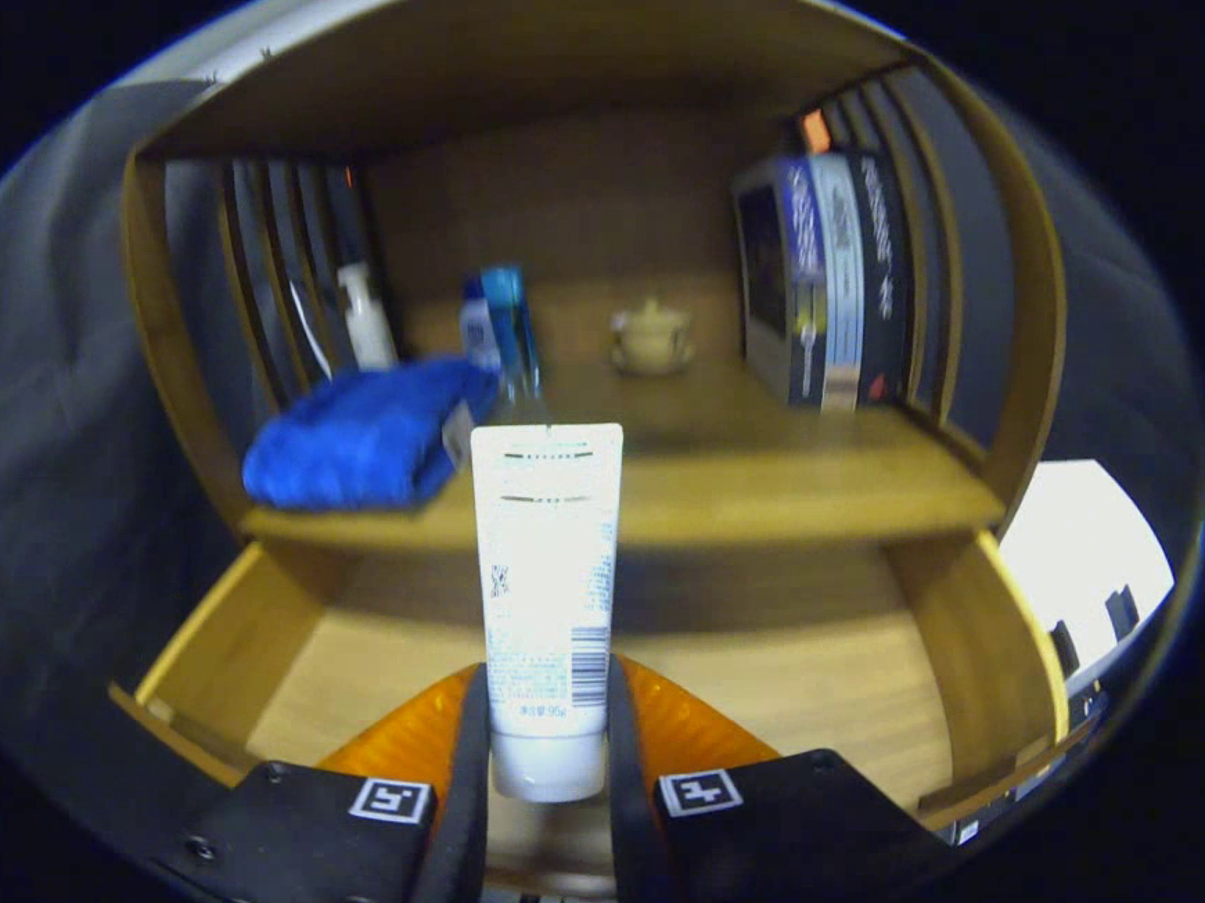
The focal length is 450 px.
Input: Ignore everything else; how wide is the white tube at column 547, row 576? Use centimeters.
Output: I'd put it at 3.4 centimeters.
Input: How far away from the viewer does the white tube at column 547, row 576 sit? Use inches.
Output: Maybe 4.5 inches.
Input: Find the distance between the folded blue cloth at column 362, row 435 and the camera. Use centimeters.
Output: Around 30.8 centimeters.
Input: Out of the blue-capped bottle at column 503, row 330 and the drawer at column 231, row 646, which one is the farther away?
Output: The blue-capped bottle is farther.
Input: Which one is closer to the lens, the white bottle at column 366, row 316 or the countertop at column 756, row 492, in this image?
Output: I'd say the countertop.
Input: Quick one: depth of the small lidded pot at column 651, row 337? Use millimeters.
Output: That's 456 millimeters.
